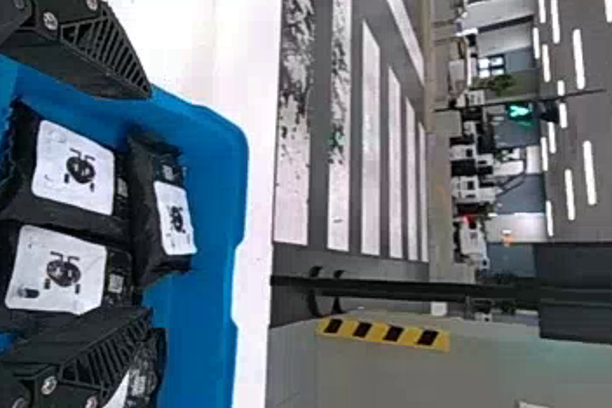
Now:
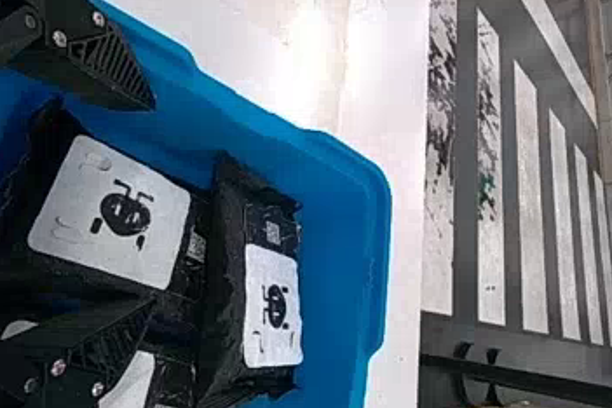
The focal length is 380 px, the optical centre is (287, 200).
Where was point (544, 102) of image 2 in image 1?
[385, 60]
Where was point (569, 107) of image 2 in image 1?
[404, 66]
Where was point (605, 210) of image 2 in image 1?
[425, 154]
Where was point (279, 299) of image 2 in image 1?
[178, 214]
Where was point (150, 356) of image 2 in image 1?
[103, 248]
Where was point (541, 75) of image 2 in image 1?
[384, 36]
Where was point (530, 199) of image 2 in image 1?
[371, 145]
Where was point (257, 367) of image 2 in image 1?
[171, 254]
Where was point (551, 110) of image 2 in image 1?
[391, 68]
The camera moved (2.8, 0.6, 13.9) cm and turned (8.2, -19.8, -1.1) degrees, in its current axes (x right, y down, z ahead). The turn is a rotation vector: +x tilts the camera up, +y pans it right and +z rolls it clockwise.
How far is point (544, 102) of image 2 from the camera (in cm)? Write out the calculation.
Match in image 1: (385, 60)
Lens distortion: small
Without the rotation = (385, 60) rotated by (-8.2, 19.8, 1.1) degrees = (540, 105)
Shift in x = 540 − 544 = -4 px, too small to triangulate
Depth by eye ≈ 380.4 cm
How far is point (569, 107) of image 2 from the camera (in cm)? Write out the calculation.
Match in image 1: (404, 66)
Lens distortion: small
Without the rotation = (404, 66) rotated by (-8.2, 19.8, 1.1) degrees = (566, 110)
Shift in x = 566 − 569 = -3 px, too small to triangulate
Depth by eye ≈ 443.4 cm
